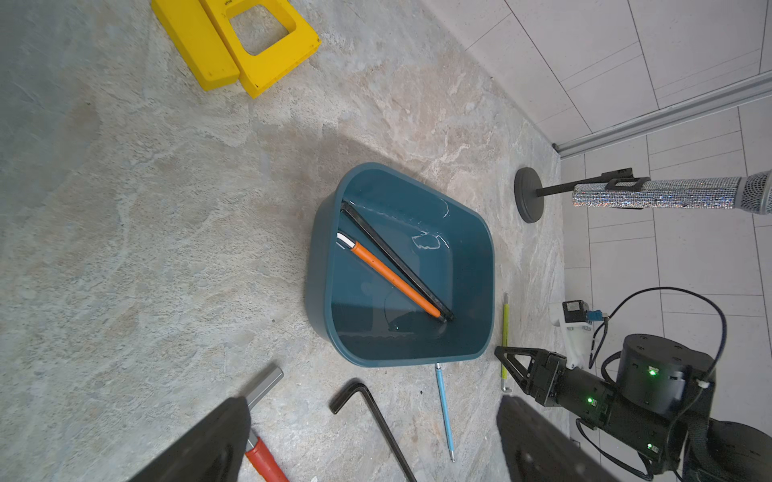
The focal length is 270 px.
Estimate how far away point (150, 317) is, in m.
0.182
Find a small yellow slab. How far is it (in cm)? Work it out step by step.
Pixel: (186, 22)
Edge pixels: (178, 50), (214, 28)
Size in pixels = sqrt((214 - 178)^2 + (50 - 28)^2) = 42 px
Actual size ≈ 3.2 cm
Distance from the camera = focal length * actual size / size in pixels = 270 * 3.2 / 42 = 20.6 cm
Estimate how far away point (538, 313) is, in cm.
58.4
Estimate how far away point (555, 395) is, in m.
0.383
